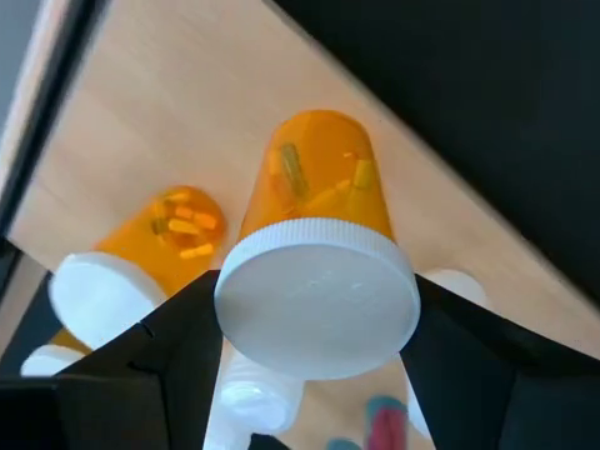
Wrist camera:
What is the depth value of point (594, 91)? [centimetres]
17.3cm
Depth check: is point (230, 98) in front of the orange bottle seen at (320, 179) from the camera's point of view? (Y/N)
N
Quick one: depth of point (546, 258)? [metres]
0.195m
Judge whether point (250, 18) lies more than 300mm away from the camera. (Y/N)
N
